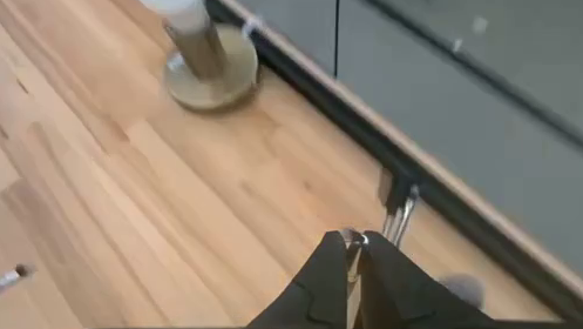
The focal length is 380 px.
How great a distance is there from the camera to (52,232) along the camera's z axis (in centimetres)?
33.2

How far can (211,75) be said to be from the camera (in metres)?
0.375

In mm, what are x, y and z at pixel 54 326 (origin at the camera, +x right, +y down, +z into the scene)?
(-182, 125, 296)

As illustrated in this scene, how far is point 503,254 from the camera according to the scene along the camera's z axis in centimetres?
29.9

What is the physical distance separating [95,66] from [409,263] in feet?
1.408

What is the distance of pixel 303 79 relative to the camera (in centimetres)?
39.0

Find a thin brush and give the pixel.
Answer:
(398,216)

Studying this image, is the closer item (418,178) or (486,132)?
(418,178)

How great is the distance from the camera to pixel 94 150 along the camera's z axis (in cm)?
37.0

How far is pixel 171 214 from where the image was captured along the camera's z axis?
33.7 centimetres

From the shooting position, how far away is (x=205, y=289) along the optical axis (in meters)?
0.306

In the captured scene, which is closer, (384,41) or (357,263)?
(357,263)

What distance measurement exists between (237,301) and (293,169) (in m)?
0.126

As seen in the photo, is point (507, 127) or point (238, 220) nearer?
point (238, 220)

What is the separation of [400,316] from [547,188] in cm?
138.8

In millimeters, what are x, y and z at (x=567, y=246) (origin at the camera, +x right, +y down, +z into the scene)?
(846, 249, 1098)

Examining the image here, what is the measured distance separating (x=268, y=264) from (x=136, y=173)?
15.0 centimetres

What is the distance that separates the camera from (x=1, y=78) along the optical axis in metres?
0.414
